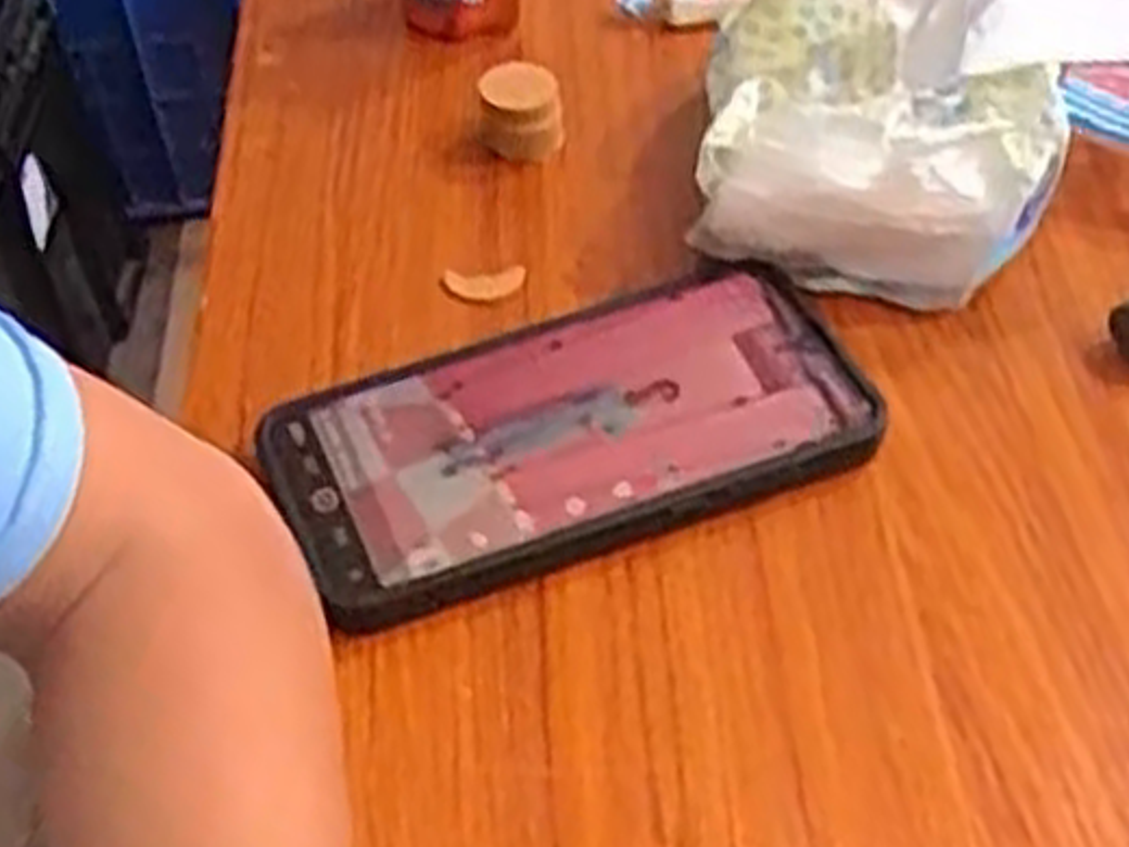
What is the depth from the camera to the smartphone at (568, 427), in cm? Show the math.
Edge pixels: (291, 535), (841, 351)
True size parallel to the image plane: about 16.1 cm
Apparent size = sqrt((841 - 291)^2 + (535 - 351)^2) = 580 px
Focal length: about 1660 px
Distance = focal length * true size / apparent size = 1660 * 16.1 / 580 = 46.1 cm
